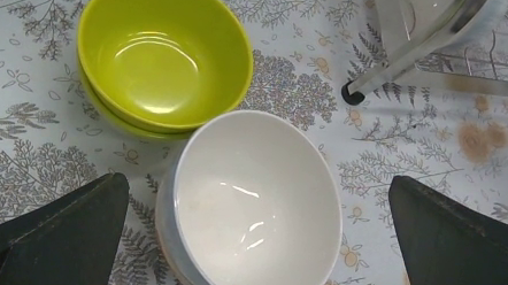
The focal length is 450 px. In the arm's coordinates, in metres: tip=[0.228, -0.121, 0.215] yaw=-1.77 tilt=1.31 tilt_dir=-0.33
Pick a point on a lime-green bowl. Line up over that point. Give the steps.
Lime-green bowl: pixel (164, 53)
Going straight down, the gripper lands at: (178, 234)
Gap right in the image ≈ -0.006 m
Gap up in the image ≈ 0.139 m
Image right, in the arm's axes = (cos(yaw), sin(yaw)) = (cos(-1.77), sin(-1.77)) = (-0.198, -0.980)
Image up, in the arm's axes = (-sin(yaw), cos(yaw)) = (0.980, -0.198)
Move = gap right × image right + gap up × image up = -0.006 × (-0.198, -0.980) + 0.139 × (0.980, -0.198) = (0.137, -0.022) m
New position = tip + move = (0.228, -0.121) + (0.137, -0.022) = (0.365, -0.143) m
Length of the move = √(0.137² + (-0.022)²) = 0.139 m
Lined up before the move (within 0.02 m)? 0.139 ≥ 0.02, so no
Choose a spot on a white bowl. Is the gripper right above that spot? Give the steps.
White bowl: pixel (249, 201)
Going straight down, the gripper lands at: (178, 234)
Gap right in the image ≈ 0.061 m
Gap up in the image ≈ 0.035 m
Image right, in the arm's axes = (cos(yaw), sin(yaw)) = (cos(-1.77), sin(-1.77)) = (-0.198, -0.980)
Image up, in the arm's axes = (-sin(yaw), cos(yaw)) = (0.980, -0.198)
Move = gap right × image right + gap up × image up = 0.061 × (-0.198, -0.980) + 0.035 × (0.980, -0.198) = (0.022, -0.067) m
New position = tip + move = (0.228, -0.121) + (0.022, -0.067) = (0.250, -0.188) m
Length of the move = √(0.022² + (-0.067)²) = 0.071 m
Lined up (within 0.02 m)? 0.071 ≥ 0.02, so no
